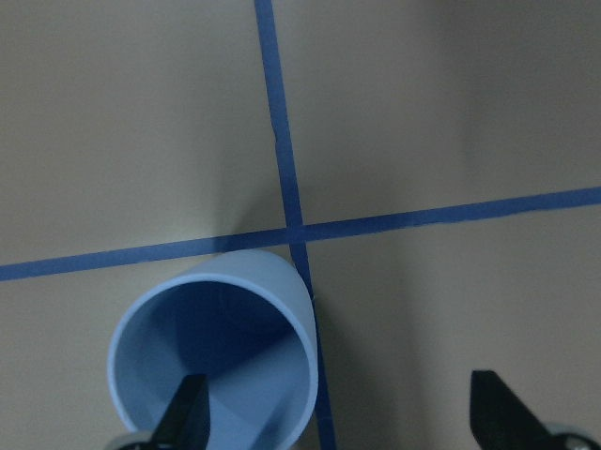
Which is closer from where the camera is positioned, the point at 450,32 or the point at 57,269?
the point at 450,32

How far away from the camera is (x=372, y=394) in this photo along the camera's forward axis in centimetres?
26.6

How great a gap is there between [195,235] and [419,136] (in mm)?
141

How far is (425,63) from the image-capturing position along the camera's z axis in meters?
0.239

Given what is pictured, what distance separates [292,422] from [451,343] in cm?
13.0

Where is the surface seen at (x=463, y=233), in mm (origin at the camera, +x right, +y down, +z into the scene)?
(92, 4, 250)

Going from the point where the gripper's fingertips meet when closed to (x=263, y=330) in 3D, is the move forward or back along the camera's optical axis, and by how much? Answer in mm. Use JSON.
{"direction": "forward", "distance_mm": 97}

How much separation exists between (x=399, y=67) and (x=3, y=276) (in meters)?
0.269

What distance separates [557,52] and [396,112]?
0.299ft

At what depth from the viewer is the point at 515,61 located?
0.237m

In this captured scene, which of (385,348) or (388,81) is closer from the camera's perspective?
(388,81)

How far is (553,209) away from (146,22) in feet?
0.828

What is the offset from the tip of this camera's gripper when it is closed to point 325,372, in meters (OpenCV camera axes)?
(0.001, 0.032, 0.106)

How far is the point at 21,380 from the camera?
0.279m

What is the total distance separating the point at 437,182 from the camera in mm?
247

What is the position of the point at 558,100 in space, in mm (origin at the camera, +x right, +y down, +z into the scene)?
(140, -69, 238)

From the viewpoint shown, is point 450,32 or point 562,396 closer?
point 450,32

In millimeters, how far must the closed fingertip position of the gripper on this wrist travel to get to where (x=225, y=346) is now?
97

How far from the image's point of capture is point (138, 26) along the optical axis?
0.805 ft

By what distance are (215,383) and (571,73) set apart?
0.248 m

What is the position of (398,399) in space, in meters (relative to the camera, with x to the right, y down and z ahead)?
(0.058, 0.106, 0.266)

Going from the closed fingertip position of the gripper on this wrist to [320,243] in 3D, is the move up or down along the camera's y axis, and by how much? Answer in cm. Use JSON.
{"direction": "up", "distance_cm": 4.8}

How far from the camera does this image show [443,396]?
0.866ft

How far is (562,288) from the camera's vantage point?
251 mm

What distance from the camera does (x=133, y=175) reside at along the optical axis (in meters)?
0.257
